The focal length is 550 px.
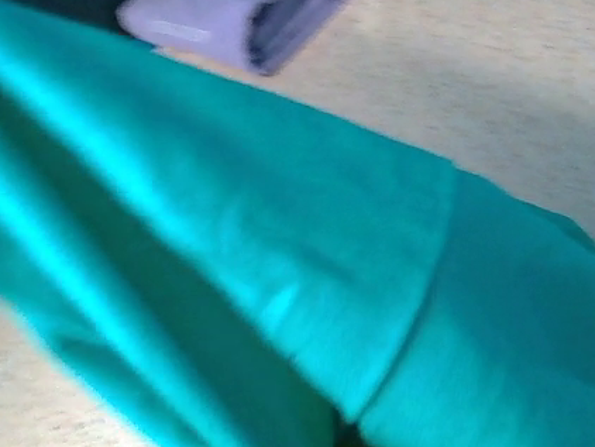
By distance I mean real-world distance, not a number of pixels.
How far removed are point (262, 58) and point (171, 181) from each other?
1.507ft

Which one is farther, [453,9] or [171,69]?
[453,9]

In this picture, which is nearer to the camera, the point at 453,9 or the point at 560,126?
the point at 560,126

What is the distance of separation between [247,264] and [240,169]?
0.46 inches

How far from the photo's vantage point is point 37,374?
0.41m

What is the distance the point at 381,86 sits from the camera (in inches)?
17.09

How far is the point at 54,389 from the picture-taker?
39.8 centimetres

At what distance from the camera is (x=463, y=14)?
1.446 feet

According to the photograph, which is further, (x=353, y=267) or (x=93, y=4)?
(x=93, y=4)

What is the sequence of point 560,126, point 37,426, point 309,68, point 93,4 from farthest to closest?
point 93,4 > point 309,68 > point 37,426 > point 560,126

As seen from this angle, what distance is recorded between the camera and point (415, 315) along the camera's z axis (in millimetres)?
64

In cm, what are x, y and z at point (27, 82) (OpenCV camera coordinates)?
(-3.1, -1.6, 6.6)

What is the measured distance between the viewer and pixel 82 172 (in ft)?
0.23

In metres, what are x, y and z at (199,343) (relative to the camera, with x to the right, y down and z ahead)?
(-0.012, 0.015, 0.066)

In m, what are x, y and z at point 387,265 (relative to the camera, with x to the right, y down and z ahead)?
(0.011, 0.005, 0.067)

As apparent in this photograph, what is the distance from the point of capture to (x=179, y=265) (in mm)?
67

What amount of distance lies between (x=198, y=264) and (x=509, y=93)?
357mm

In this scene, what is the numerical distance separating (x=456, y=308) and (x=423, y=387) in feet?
0.04

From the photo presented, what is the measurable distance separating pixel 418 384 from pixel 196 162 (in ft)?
0.12

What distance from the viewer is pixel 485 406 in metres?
0.07

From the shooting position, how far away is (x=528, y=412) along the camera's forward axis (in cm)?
6.6

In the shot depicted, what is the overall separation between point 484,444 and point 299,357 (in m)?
0.03

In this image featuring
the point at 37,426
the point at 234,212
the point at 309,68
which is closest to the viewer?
the point at 234,212
